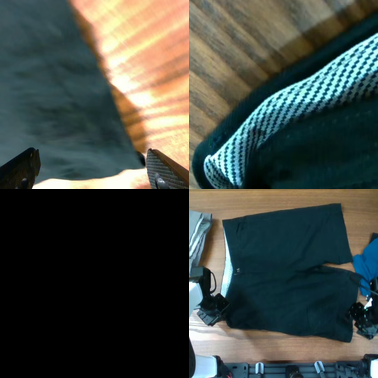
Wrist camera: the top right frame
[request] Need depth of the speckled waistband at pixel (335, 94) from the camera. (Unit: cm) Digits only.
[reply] 7.4
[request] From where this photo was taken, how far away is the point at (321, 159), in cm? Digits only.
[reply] 8.7
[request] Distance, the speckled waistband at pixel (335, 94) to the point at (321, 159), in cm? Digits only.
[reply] 2.4
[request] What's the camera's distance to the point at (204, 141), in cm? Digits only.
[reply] 8.0
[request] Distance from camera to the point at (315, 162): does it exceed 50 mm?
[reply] Yep.
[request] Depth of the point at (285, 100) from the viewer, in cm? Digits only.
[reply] 7.2
